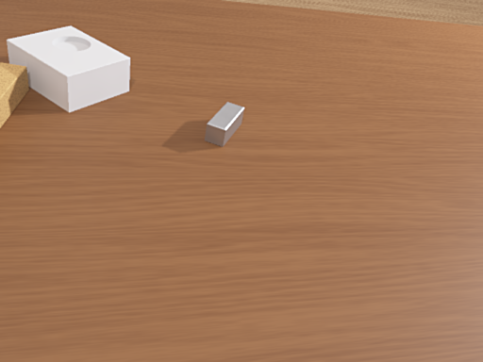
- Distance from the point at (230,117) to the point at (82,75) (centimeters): 14.3
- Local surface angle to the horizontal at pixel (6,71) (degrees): 0
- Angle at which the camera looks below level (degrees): 37
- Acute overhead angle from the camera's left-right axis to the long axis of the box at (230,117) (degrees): 70
